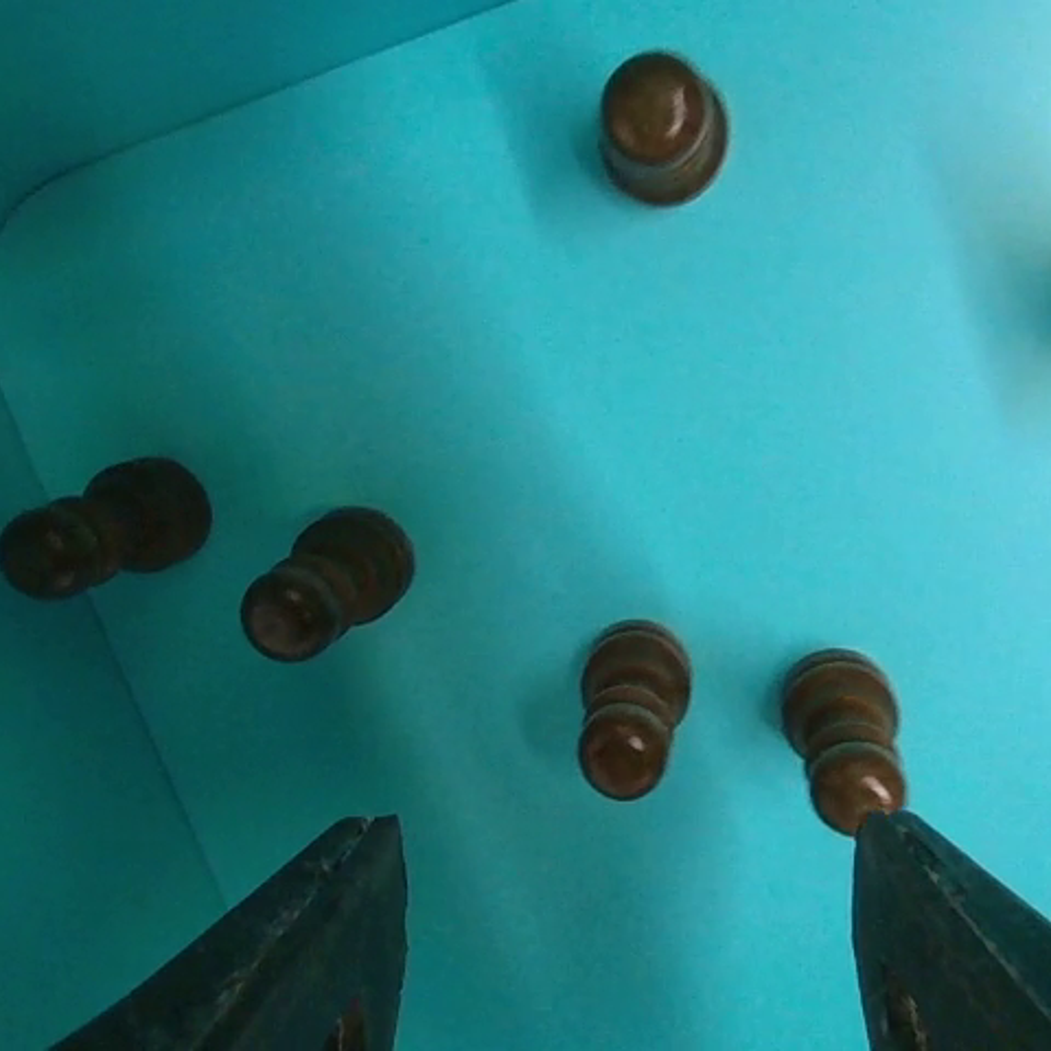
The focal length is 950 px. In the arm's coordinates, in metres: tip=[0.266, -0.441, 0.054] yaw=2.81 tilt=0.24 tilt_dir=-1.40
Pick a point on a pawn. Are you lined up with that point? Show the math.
Pawn: pixel (130, 526)
Going straight down, the gripper lands at: (641, 793)
Gap right in the picture: about -0.067 m
Gap up in the picture: about 0.029 m
Picture right, in the arm's axes = (cos(yaw), sin(yaw)) = (cos(2.81), sin(2.81)) = (-0.946, 0.326)
Picture up, in the arm's axes = (-sin(yaw), cos(yaw)) = (-0.326, -0.946)
Move = gap right * picture right + gap up * picture up = -0.067 * (-0.946, 0.326) + 0.029 * (-0.326, -0.946) = (0.054, -0.049) m
New position = tip + move = (0.266, -0.441) + (0.054, -0.049) = (0.320, -0.490) m
Length of the move = sqrt(0.054^2 + (-0.049)^2) = 0.073 m
Lined up (within 0.02 m)? 0.073 >= 0.02, so no
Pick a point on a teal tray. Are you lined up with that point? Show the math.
Teal tray: pixel (97, 231)
Going straight down, the gripper lands at: (641, 793)
Gap right in the picture: about -0.076 m
Gap up in the picture: about 0.066 m
Picture right, in the arm's axes = (cos(yaw), sin(yaw)) = (cos(2.81), sin(2.81)) = (-0.946, 0.326)
Picture up, in the arm's axes = (-sin(yaw), cos(yaw)) = (-0.326, -0.946)
Move = gap right * picture right + gap up * picture up = -0.076 * (-0.946, 0.326) + 0.066 * (-0.326, -0.946) = (0.050, -0.087) m
New position = tip + move = (0.266, -0.441) + (0.050, -0.087) = (0.316, -0.528) m
Length of the move = sqrt(0.050^2 + (-0.087)^2) = 0.100 m
Lined up (within 0.02 m)? 0.100 >= 0.02, so no
